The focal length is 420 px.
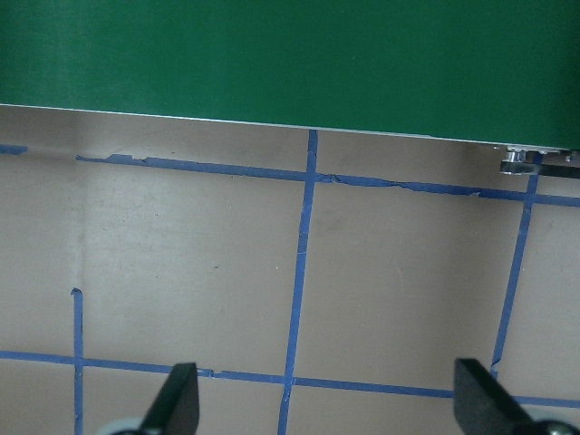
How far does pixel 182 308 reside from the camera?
482 millimetres

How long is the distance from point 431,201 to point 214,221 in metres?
0.237

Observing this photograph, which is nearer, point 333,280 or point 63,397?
point 333,280

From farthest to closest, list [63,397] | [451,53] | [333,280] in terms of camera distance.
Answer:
1. [63,397]
2. [333,280]
3. [451,53]

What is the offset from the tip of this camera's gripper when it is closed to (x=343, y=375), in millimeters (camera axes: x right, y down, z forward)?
(50, 128, 337)

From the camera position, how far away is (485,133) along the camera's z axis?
36.8cm

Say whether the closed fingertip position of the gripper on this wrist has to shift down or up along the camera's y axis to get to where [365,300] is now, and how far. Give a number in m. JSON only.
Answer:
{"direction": "down", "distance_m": 0.035}

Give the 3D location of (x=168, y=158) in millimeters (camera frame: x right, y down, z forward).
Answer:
(-131, -65, 448)

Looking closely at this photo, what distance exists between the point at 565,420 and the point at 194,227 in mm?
500

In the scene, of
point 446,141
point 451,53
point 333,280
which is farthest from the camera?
point 333,280

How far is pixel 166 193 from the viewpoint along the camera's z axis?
45.6 cm

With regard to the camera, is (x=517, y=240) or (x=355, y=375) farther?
(x=355, y=375)

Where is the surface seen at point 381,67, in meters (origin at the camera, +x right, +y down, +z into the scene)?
(0.078, -0.129, 0.359)

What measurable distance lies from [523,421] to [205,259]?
39.4 cm

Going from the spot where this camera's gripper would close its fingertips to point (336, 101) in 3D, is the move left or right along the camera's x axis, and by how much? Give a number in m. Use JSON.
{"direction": "right", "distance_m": 0.027}

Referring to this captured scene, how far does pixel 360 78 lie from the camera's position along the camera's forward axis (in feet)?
1.184

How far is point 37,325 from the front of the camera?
19.15 inches

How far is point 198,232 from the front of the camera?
1.522 ft

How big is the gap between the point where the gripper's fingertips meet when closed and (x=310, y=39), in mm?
287

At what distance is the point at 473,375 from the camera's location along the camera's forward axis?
0.131 metres

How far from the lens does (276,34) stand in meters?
0.356

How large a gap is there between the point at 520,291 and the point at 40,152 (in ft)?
1.797

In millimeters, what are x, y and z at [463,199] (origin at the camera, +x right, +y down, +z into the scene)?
(186, -21, 454)

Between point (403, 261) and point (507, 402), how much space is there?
0.360 meters

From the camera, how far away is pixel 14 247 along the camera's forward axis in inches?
18.23

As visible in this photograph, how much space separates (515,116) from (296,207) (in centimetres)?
22.4

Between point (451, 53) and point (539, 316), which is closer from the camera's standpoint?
point (451, 53)
